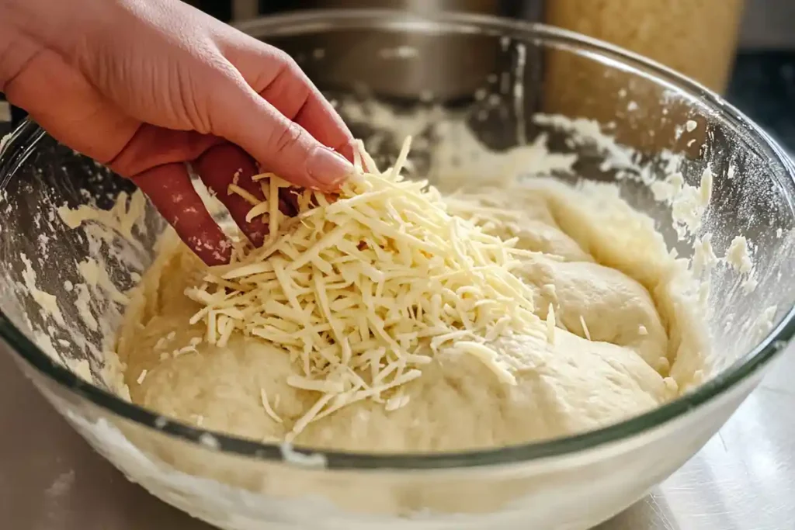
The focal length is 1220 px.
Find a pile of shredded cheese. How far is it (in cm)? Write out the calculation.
Location: (367, 288)
Edge pixels: (189, 291), (526, 288)
Apparent size = sqrt((526 - 189)**2 + (291 - 288)**2) = 337 px
True size ~ 12.8 cm
Depth = focal length * true size / apparent size = 1220 * 12.8 / 337 = 46.3 cm
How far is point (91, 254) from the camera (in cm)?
51.4
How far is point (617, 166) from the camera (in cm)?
60.8
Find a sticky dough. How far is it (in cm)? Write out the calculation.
Location: (452, 390)
Edge pixels: (126, 382), (682, 310)
Apparent size = sqrt((682 - 126)**2 + (382 - 310)**2) = 561 px
True size ~ 21.5 cm
Depth = focal length * true size / apparent size = 1220 * 21.5 / 561 = 46.8 cm
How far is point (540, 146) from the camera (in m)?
0.638
